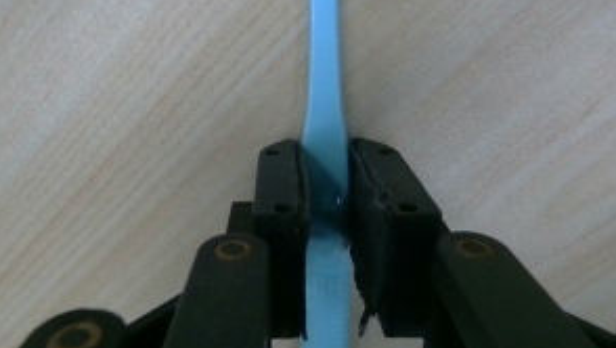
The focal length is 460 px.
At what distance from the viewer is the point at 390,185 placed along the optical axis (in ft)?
0.256

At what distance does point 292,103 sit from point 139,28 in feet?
0.122

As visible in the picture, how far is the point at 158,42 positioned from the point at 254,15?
0.022 meters

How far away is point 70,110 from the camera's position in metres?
0.100

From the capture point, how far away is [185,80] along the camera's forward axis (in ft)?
0.323

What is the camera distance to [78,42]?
0.312 feet

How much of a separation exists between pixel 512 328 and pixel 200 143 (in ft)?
0.240

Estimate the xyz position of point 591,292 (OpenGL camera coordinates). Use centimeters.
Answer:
(7.2, -3.0, -11.9)

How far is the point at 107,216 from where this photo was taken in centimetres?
11.0

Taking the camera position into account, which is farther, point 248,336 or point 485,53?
point 485,53

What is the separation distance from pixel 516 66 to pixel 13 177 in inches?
4.66

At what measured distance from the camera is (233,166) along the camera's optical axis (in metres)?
0.106

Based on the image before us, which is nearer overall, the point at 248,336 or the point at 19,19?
the point at 248,336

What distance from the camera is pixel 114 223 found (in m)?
0.111

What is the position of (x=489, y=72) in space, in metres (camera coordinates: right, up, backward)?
(0.039, 0.022, -0.099)

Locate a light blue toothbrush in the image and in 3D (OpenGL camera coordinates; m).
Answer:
(325,82), at (0.004, 0.019, -0.094)

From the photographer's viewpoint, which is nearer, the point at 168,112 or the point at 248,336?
the point at 248,336

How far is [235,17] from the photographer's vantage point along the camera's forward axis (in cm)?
9.4
